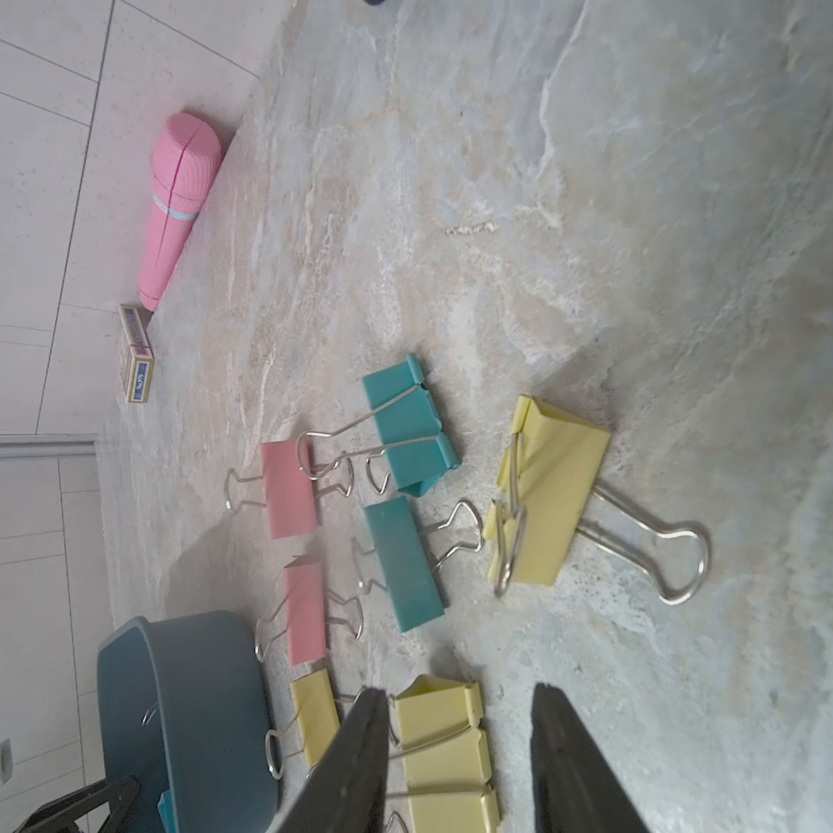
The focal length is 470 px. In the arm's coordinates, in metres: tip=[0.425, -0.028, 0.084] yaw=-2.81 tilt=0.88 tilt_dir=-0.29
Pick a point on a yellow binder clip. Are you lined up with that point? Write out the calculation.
Yellow binder clip: at (555, 449)
Spot straight below the gripper: (619, 618)
Gap right in the image ≈ -0.010 m
Gap up in the image ≈ 0.049 m
Image right, in the arm's axes = (cos(yaw), sin(yaw)) = (cos(-2.81), sin(-2.81)) = (-0.946, -0.326)
Image up, in the arm's axes = (-sin(yaw), cos(yaw)) = (0.326, -0.946)
Move = gap right × image right + gap up × image up = -0.010 × (-0.946, -0.326) + 0.049 × (0.326, -0.946) = (0.025, -0.043) m
Target = tip + move = (0.425, -0.028) + (0.025, -0.043) = (0.450, -0.071) m
Length of the move = √(0.025² + (-0.043)²) = 0.050 m
Lined up (within 0.02 m)? 0.050 ≥ 0.02, so no
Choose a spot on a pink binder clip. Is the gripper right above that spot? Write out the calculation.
Pink binder clip: at (291, 495)
Spot straight below the gripper: (619, 618)
Gap right in the image ≈ -0.185 m
Gap up in the image ≈ 0.022 m
Image right, in the arm's axes = (cos(yaw), sin(yaw)) = (cos(-2.81), sin(-2.81)) = (-0.946, -0.326)
Image up, in the arm's axes = (-sin(yaw), cos(yaw)) = (0.326, -0.946)
Move = gap right × image right + gap up × image up = -0.185 × (-0.946, -0.326) + 0.022 × (0.326, -0.946) = (0.182, 0.039) m
Target = tip + move = (0.425, -0.028) + (0.182, 0.039) = (0.607, 0.011) m
Length of the move = √(0.182² + 0.039²) = 0.186 m
Lined up (within 0.02 m)? 0.186 ≥ 0.02, so no
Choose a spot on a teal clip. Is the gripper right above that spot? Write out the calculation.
Teal clip: at (407, 421)
Spot straight below the gripper: (619, 618)
Gap right in the image ≈ -0.084 m
Gap up in the image ≈ 0.059 m
Image right, in the arm's axes = (cos(yaw), sin(yaw)) = (cos(-2.81), sin(-2.81)) = (-0.946, -0.326)
Image up, in the arm's axes = (-sin(yaw), cos(yaw)) = (0.326, -0.946)
Move = gap right × image right + gap up × image up = -0.084 × (-0.946, -0.326) + 0.059 × (0.326, -0.946) = (0.099, -0.028) m
Target = tip + move = (0.425, -0.028) + (0.099, -0.028) = (0.524, -0.056) m
Length of the move = √(0.099² + (-0.028)²) = 0.103 m
Lined up (within 0.02 m)? 0.103 ≥ 0.02, so no
